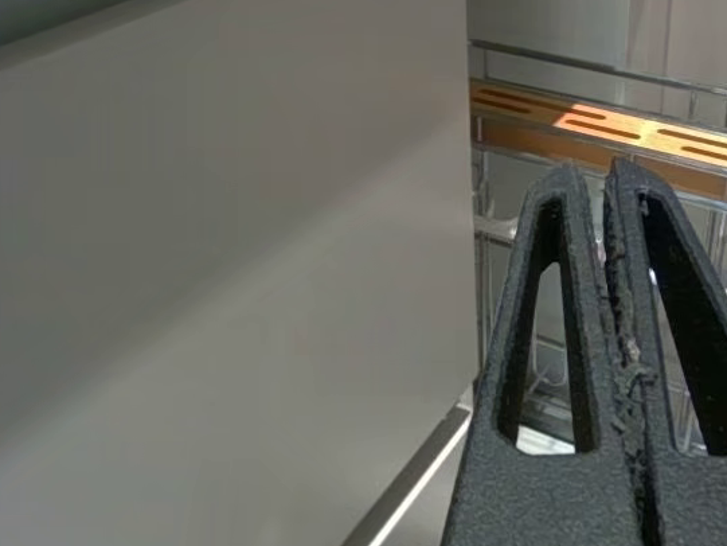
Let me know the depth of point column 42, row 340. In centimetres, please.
32.3 centimeters
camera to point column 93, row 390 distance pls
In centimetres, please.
34.8 centimeters
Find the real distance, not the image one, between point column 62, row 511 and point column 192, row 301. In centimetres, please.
9.1 centimeters
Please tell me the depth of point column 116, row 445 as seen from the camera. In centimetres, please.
36.5 centimeters
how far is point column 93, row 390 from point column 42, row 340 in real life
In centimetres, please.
3.4 centimeters
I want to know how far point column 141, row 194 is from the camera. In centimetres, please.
33.8 centimeters
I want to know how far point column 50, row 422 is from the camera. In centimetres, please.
33.7 centimeters
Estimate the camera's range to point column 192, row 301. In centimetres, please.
37.6 centimeters
